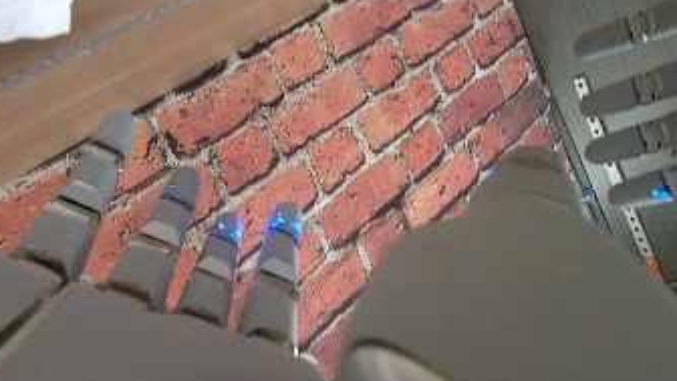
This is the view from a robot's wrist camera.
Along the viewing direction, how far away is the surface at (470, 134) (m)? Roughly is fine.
About 0.83m
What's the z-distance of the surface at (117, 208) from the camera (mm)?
About 452mm
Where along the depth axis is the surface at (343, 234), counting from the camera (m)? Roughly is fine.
About 0.64m
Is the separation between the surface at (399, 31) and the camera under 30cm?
No
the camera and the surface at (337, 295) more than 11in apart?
Yes
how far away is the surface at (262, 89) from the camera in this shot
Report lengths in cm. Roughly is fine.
About 59cm
